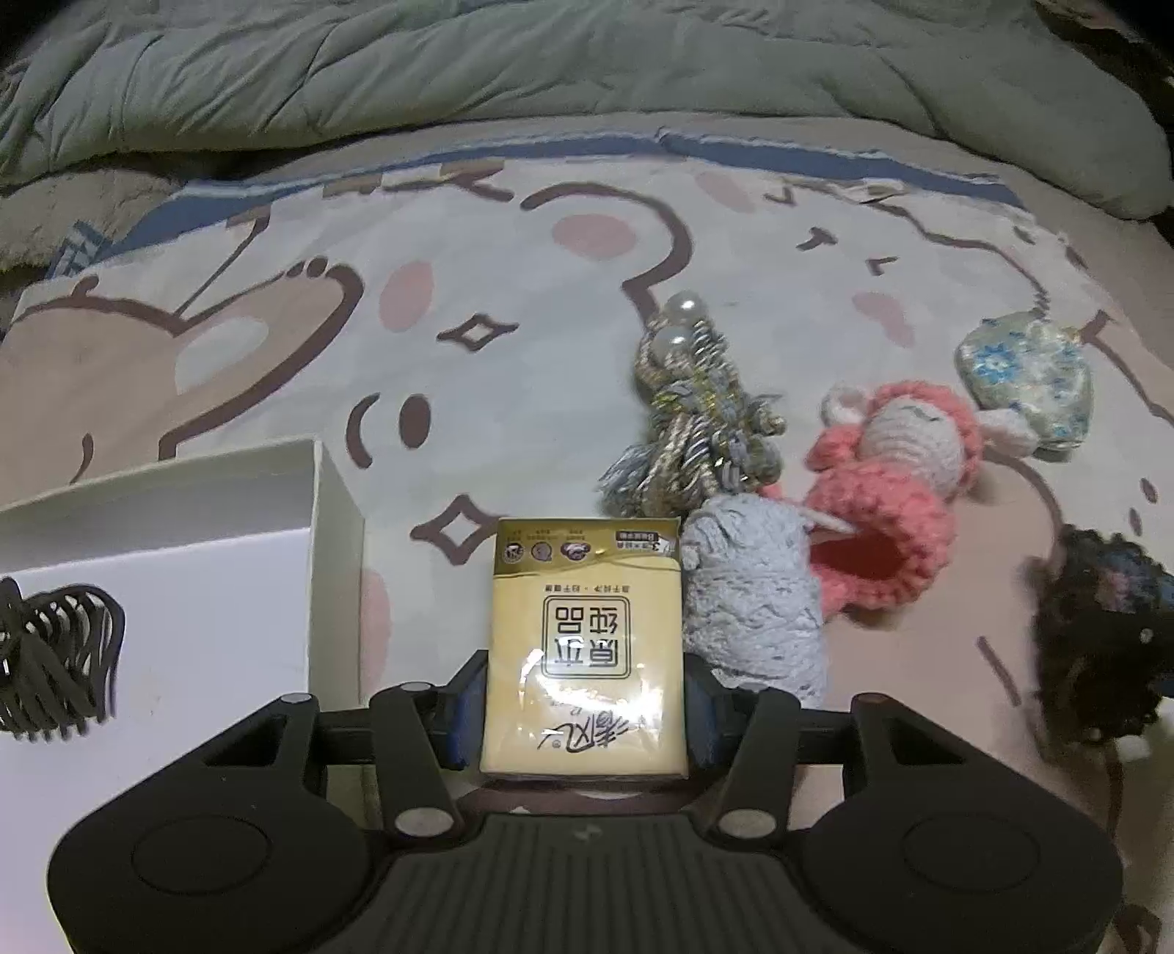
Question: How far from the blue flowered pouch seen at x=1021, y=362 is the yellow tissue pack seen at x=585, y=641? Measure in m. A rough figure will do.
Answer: Best guess: 0.28 meters.

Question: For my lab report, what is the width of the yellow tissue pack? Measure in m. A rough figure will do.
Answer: Approximately 0.05 meters.

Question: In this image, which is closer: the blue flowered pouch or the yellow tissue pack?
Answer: It looks like the yellow tissue pack is nearer.

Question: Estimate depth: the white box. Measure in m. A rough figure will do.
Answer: I'd estimate 0.19 meters.

